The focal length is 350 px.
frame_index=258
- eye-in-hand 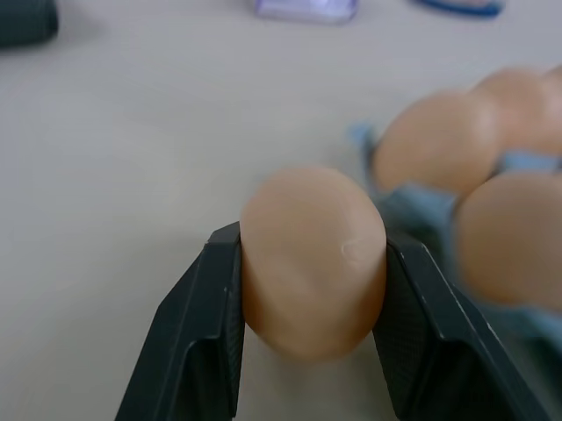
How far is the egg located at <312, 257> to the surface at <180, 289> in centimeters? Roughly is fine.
3
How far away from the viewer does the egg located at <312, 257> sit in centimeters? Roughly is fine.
7
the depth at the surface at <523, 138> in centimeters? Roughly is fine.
13
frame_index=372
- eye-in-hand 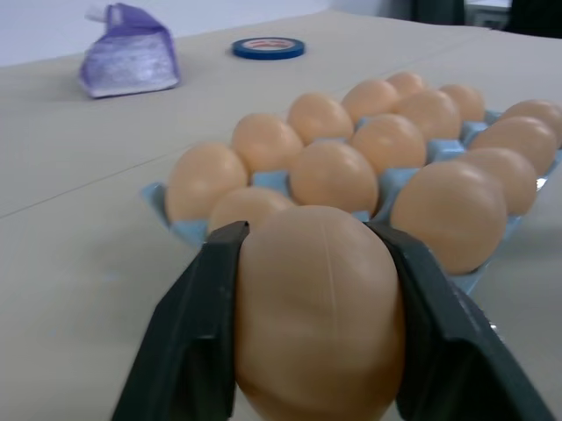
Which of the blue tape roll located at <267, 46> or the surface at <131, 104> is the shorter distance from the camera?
surface at <131, 104>
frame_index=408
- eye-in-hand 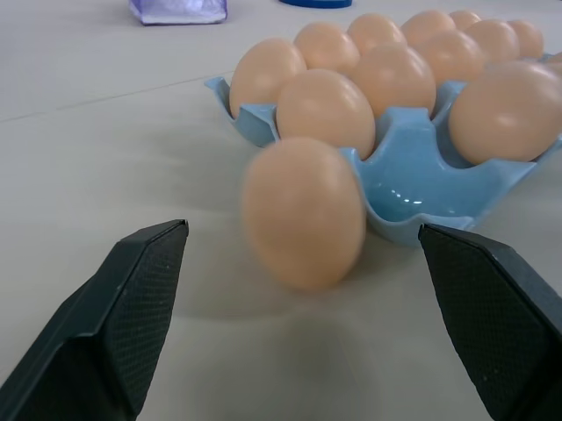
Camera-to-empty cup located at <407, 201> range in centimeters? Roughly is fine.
15
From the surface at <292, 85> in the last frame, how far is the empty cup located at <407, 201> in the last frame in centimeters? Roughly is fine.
7
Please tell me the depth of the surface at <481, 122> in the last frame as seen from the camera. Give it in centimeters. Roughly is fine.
14
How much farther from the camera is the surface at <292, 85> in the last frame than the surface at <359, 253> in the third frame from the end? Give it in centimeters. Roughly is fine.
7
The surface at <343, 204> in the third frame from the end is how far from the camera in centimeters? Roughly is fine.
8
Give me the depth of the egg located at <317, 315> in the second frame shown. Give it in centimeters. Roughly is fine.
6
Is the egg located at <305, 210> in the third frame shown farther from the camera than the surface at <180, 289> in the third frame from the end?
Yes
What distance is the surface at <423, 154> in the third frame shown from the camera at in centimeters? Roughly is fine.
15
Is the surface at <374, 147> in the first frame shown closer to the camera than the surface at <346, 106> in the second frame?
Yes
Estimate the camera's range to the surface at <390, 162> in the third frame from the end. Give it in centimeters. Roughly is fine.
12
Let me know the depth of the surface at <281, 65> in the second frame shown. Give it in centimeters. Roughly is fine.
49
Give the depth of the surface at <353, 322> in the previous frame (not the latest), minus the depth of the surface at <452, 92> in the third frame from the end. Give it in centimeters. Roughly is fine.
-6
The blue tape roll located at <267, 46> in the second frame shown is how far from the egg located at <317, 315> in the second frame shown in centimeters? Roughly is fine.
55
